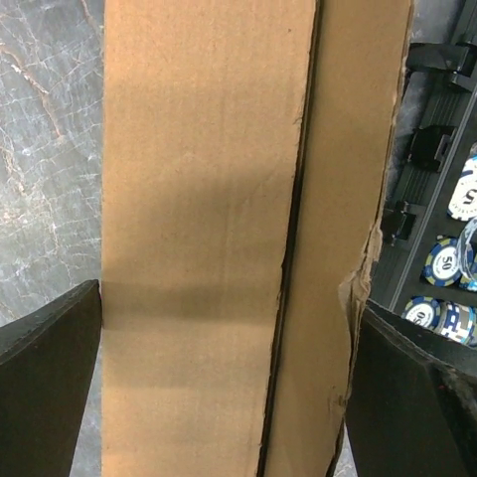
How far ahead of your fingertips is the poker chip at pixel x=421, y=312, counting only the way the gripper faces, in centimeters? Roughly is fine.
Along the gripper's pointing direction, the poker chip at pixel x=421, y=312 lies ahead of the fingertips by 9 centimeters.

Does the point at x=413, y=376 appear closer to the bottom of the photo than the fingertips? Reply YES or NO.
YES.

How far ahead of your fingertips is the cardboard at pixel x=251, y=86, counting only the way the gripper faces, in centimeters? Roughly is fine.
Along the gripper's pointing direction, the cardboard at pixel x=251, y=86 lies ahead of the fingertips by 3 centimeters.

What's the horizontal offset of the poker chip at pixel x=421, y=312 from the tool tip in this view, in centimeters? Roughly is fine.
The side offset from the fingertips to the poker chip at pixel x=421, y=312 works out to 17 centimeters to the right.

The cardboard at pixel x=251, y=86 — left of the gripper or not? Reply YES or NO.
NO.

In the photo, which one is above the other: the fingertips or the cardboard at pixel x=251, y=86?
The cardboard at pixel x=251, y=86 appears above the fingertips in the photo.

